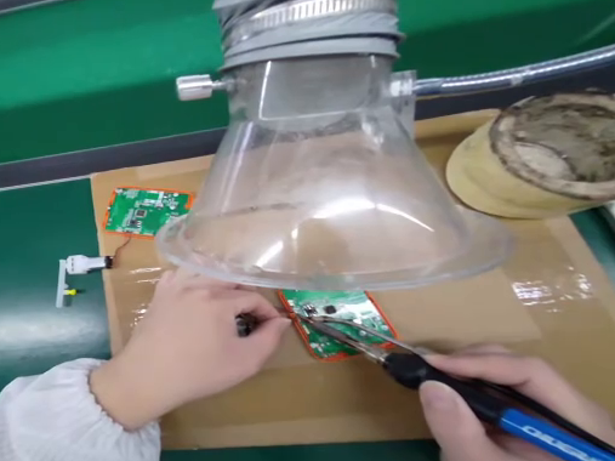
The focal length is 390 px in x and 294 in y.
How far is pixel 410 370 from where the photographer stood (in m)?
0.26

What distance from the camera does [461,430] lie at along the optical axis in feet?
0.78

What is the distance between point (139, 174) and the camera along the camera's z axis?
0.34 meters

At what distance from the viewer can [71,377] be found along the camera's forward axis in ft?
0.72

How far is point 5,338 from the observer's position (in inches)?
11.08

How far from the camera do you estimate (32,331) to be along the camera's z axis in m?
0.29

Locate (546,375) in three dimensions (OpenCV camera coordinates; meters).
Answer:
(0.109, 0.095, 0.257)

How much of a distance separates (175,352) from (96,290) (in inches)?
5.26

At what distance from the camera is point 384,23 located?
181 mm

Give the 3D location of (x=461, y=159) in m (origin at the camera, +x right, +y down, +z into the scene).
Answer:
(0.107, -0.072, 0.363)

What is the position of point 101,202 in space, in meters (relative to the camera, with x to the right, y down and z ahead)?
(-0.182, -0.035, 0.320)

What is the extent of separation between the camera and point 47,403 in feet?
0.65

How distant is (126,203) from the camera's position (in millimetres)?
318

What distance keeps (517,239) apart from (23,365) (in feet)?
1.38
